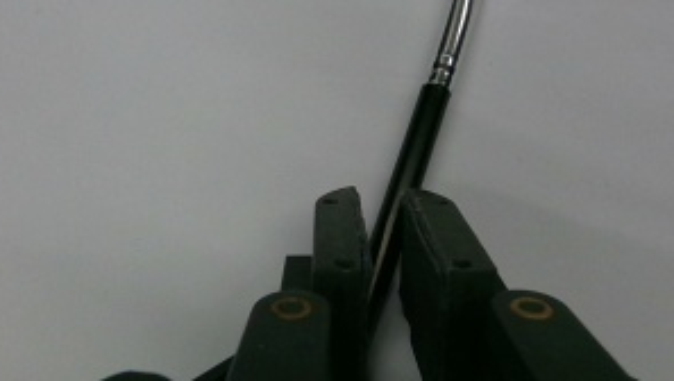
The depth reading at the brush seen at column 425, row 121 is 12.0 cm.
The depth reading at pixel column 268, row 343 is 6.1 cm.
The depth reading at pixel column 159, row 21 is 13.2 cm.
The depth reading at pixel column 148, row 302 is 10.9 cm.
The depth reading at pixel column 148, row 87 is 12.6 cm.
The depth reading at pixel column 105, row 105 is 12.5 cm.
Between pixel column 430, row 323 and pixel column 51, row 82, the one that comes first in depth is pixel column 430, row 323.
